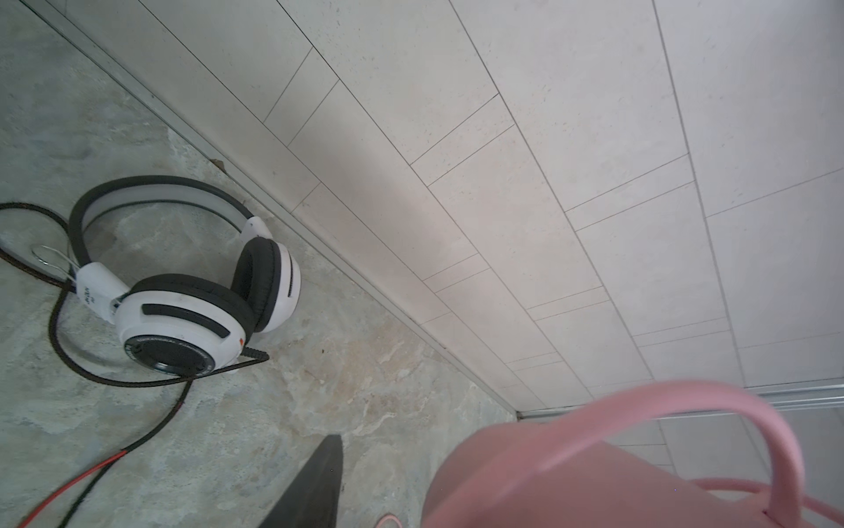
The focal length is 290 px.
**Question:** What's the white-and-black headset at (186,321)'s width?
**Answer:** 7.6 inches.

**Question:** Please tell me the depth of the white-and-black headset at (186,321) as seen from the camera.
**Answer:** 9.4 inches.

